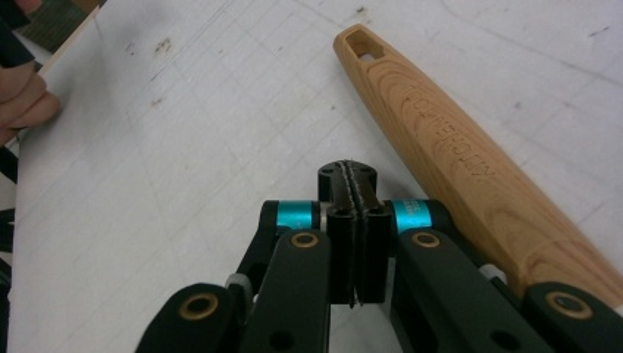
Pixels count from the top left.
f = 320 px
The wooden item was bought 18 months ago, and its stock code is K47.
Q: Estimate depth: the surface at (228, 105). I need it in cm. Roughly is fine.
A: 17 centimeters.
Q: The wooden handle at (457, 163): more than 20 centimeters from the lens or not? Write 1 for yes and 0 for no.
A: 0
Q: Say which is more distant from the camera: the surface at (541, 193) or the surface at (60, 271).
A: The surface at (60, 271).
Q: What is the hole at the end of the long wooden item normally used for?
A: Hanging it up
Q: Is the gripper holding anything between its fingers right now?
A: No, nothing
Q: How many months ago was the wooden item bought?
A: The wooden item was bought 18 months ago.
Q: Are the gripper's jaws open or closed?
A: Closed
